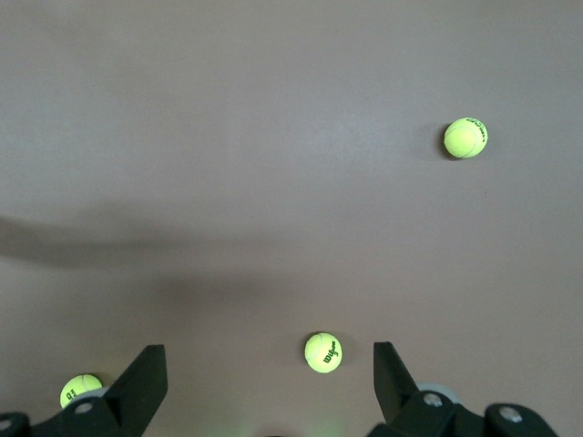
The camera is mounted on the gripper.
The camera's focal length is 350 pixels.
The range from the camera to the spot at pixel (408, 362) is 26.7 inches.
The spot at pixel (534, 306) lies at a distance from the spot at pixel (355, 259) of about 13.9 inches.
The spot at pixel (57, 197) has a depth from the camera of 25.4 inches.
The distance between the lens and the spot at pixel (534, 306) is 26.0 inches.
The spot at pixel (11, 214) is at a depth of 25.5 inches.
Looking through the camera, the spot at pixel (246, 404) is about 27.3 inches away.
